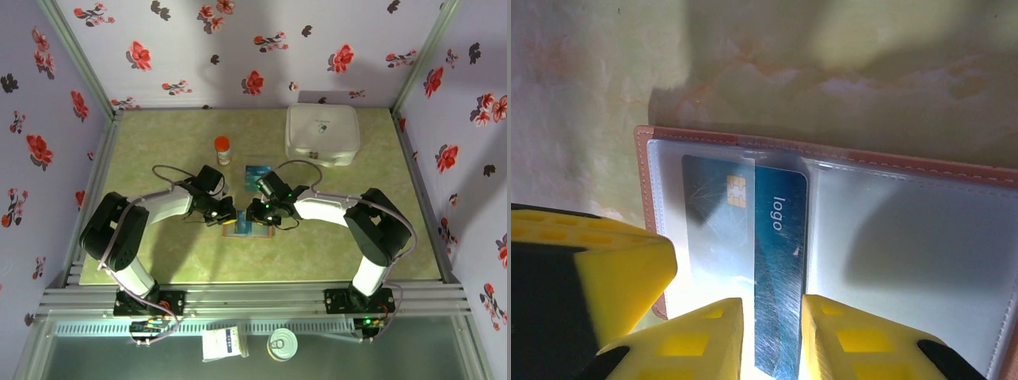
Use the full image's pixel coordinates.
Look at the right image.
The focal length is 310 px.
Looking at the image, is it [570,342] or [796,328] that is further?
[796,328]

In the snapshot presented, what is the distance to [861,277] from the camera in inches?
3.95

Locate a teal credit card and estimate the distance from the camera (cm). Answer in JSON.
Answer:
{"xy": [781, 262], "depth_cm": 11.2}

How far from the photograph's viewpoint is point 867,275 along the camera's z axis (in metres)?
0.099

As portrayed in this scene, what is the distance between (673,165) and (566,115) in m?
0.100

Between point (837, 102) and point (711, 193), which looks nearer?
point (837, 102)

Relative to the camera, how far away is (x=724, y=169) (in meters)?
0.116

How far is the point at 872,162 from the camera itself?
0.091 metres

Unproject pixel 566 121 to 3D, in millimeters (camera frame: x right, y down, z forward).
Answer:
(-121, -42, 185)

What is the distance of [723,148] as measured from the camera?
0.116 m

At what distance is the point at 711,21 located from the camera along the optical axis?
11.0cm

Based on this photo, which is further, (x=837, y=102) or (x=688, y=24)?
(x=688, y=24)

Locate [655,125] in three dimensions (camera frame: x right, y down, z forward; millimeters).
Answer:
(-51, -30, 141)

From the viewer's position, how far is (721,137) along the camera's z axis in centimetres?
12.0

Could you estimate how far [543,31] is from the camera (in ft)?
0.567

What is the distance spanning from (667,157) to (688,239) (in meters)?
0.038

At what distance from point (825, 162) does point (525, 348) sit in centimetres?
10.1
